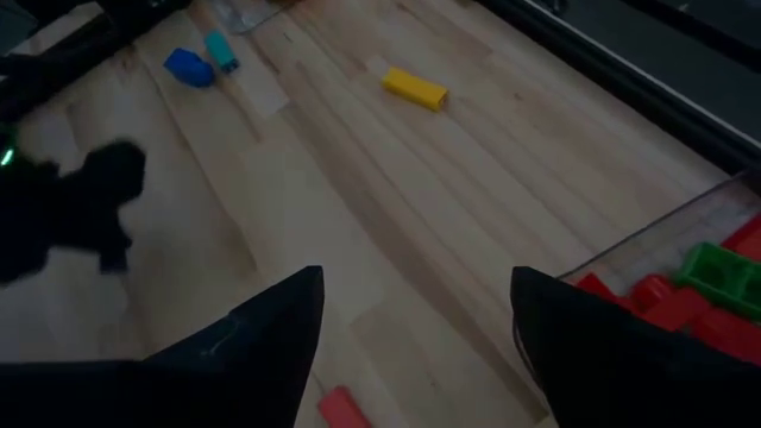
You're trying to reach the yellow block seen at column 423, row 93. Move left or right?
Right

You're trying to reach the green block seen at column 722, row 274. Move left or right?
Right

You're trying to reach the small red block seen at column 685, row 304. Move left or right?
Right

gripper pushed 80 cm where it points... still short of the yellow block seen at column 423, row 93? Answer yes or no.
No

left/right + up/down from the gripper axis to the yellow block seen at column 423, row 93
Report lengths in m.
Right 0.032 m, up 0.032 m

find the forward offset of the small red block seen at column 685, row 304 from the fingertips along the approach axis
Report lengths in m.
0.131 m

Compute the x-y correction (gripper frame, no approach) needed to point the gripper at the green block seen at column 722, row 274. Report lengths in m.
Right 0.226 m, down 0.077 m

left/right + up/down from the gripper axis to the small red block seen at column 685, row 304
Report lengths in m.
Right 0.197 m, down 0.095 m

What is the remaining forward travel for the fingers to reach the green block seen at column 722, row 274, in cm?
14.3 cm

